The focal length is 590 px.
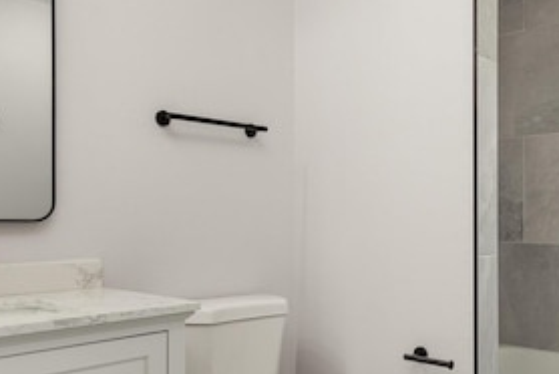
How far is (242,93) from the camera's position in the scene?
7.39ft

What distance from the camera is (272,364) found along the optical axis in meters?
1.92

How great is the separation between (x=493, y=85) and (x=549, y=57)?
1.68 metres

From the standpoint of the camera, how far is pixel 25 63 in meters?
1.73

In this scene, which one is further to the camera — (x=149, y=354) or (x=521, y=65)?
(x=521, y=65)

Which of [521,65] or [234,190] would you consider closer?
[234,190]

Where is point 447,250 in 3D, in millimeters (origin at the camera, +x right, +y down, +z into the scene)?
(550, 209, 1878)

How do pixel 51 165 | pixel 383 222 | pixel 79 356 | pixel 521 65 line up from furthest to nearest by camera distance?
pixel 521 65, pixel 383 222, pixel 51 165, pixel 79 356

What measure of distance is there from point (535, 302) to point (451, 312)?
68.2 inches

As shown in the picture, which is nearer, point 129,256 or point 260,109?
point 129,256

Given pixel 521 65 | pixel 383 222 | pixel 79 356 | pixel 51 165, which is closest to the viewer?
pixel 79 356

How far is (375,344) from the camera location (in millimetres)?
2090

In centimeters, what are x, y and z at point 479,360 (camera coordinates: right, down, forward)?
(63, 55, 179)

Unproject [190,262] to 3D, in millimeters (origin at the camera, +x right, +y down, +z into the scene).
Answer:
(-298, 264, 2052)

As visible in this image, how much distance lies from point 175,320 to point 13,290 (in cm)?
49

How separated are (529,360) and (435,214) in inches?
67.6

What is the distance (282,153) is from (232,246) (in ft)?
1.44

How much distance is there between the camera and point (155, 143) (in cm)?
200

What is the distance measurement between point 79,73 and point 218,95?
1.63ft

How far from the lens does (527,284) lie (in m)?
3.34

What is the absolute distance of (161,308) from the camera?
4.70 feet

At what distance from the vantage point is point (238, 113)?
2230mm

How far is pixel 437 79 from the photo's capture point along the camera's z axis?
1935 mm
